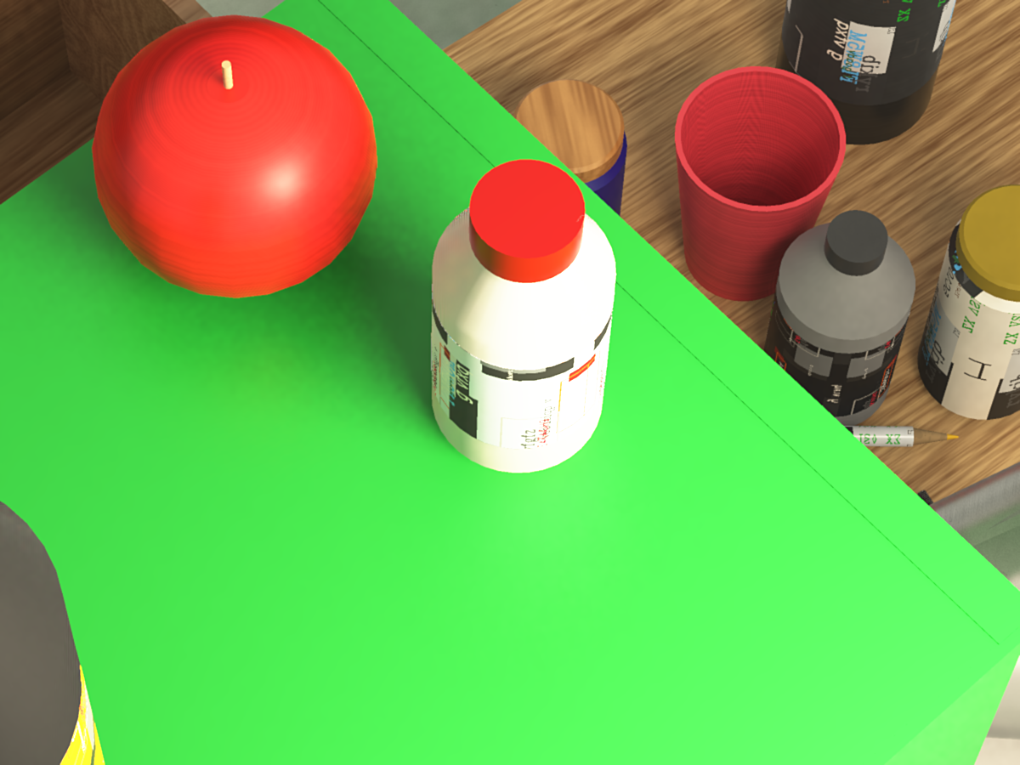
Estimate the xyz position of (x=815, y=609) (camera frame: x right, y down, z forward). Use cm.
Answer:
(8.5, 6.3, 89.2)

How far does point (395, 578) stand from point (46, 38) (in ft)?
1.07

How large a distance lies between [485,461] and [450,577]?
0.118 ft

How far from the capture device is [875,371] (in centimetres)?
162.7

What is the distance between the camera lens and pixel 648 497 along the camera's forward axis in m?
0.91

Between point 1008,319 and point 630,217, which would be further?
point 630,217

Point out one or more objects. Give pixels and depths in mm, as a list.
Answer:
- bottle [521, 320]: 840 mm

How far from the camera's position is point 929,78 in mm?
1730

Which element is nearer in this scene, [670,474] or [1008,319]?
[670,474]

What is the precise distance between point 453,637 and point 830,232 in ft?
2.35

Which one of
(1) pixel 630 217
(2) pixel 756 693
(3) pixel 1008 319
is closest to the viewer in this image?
(2) pixel 756 693

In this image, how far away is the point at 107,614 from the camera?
0.89 metres

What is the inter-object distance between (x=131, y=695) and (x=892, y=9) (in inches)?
34.25

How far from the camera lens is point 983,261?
1.56 metres

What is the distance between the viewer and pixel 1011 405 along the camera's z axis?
5.457 feet

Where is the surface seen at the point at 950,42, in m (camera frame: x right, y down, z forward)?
(0.247, -0.191, 1.791)

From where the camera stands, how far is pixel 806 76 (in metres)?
1.72

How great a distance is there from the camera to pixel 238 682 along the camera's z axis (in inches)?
34.54
